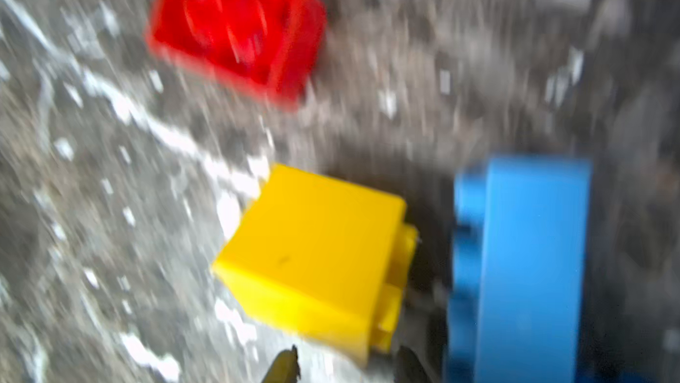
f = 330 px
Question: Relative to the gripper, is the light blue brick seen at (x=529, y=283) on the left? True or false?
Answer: False.

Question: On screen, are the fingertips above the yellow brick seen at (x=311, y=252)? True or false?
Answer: False.

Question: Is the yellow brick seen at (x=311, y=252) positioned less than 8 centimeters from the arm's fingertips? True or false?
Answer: True.

